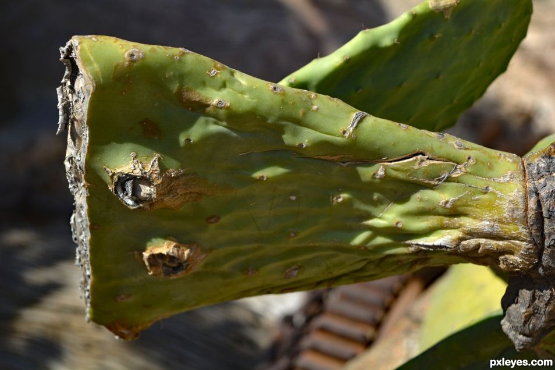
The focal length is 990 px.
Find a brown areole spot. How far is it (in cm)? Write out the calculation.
Pixel: (173, 259)
Edge pixels: (144, 262), (206, 255)
Span in the image = sqrt((206 - 144)**2 + (262 - 255)**2) = 62 px
Actual span ~ 3.3 cm
Distance = focal length * actual span / span in the image = 990 * 3.3 / 62 = 52.7 cm
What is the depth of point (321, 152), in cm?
50.2
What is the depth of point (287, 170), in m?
0.505
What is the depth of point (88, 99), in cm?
45.9
